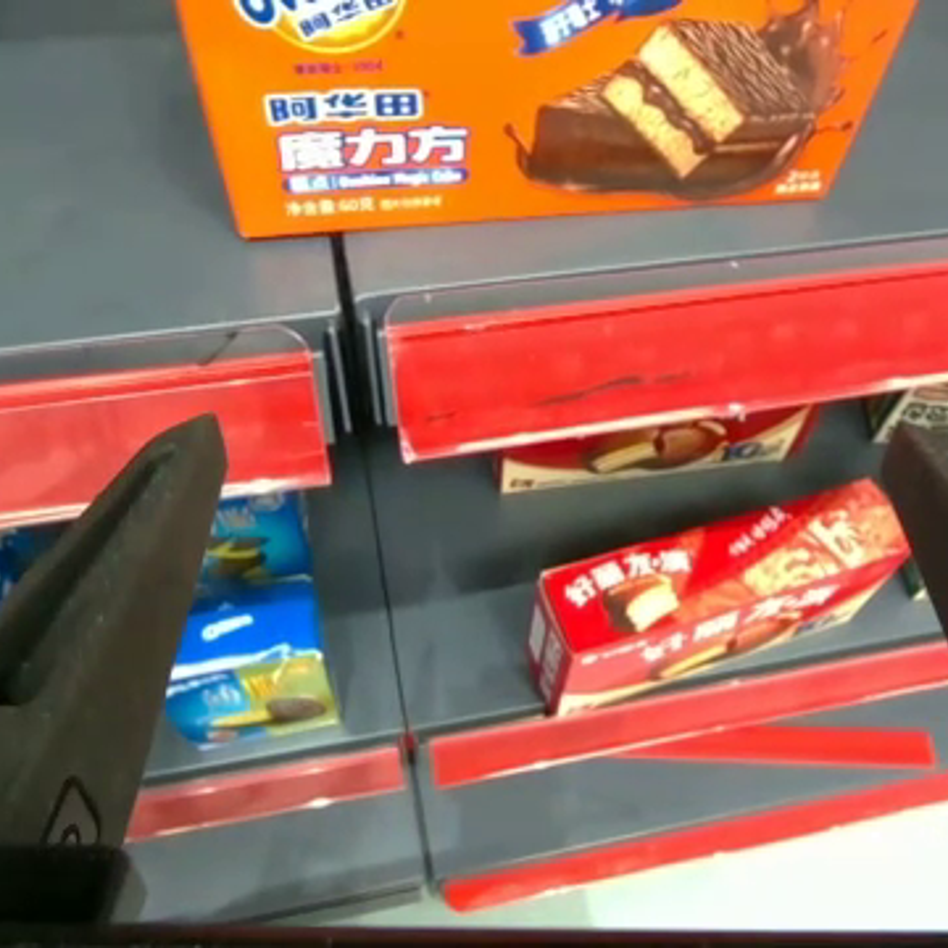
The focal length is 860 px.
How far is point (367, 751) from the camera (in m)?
0.590
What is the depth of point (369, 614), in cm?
63.1
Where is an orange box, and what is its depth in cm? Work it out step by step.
Position in the image: (543, 106)
Edges: (206, 119), (862, 119)
Span in pixels = 862 - 206 = 656 px
Real span ≈ 18.5 cm
Depth = focal length * real span / span in pixels = 860 * 18.5 / 656 = 24.3 cm
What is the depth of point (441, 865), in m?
0.878
